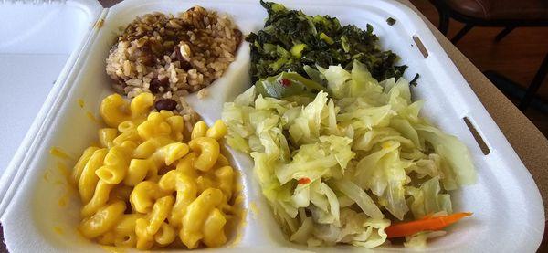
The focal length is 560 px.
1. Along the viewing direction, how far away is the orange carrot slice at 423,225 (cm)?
~27.4 cm
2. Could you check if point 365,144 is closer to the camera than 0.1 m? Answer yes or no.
No
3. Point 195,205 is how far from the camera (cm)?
~26.5 cm
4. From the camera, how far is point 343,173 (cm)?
~28.4 cm
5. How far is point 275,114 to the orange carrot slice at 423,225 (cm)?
~10.0 cm
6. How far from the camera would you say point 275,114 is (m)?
~0.314 m
